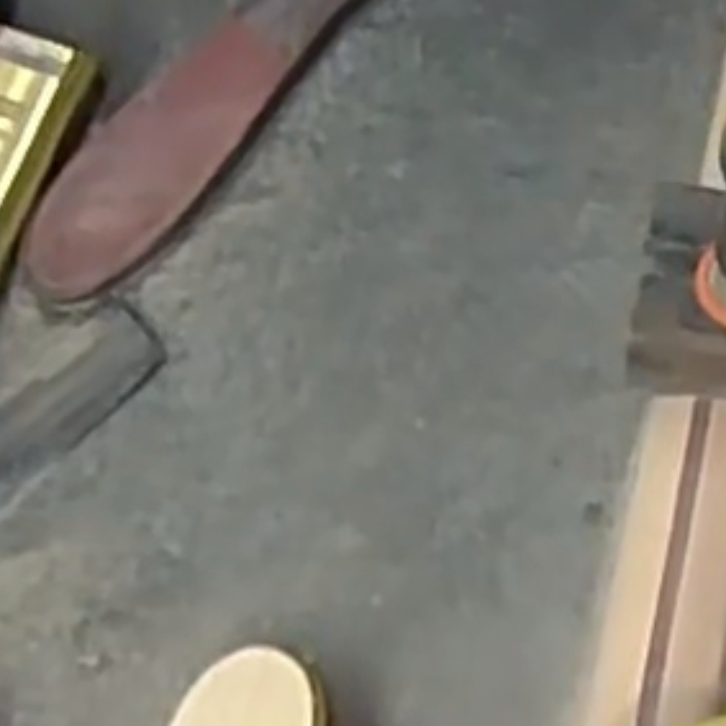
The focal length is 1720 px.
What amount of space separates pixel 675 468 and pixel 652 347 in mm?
51

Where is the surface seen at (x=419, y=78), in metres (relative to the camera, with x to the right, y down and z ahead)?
(0.019, -0.095, 0.574)

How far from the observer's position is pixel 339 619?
1.732 feet

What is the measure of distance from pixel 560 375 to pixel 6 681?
19.0 centimetres

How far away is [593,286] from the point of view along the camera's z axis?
0.55m

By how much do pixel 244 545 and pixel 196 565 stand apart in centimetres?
1.6

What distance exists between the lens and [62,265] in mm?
562

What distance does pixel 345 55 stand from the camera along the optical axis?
578 mm

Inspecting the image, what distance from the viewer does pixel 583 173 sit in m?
0.56

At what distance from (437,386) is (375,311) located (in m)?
0.03

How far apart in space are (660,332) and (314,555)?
131mm

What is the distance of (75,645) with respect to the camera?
1.746ft

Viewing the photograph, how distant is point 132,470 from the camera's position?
1.789 ft

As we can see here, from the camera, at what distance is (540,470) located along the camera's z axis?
21.04 inches

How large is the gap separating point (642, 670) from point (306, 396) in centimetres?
13.7

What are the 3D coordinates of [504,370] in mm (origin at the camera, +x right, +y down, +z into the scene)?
(45, 2, 544)

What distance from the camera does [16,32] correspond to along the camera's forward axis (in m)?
0.57

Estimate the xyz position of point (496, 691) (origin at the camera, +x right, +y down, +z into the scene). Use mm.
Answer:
(40, 97, 518)
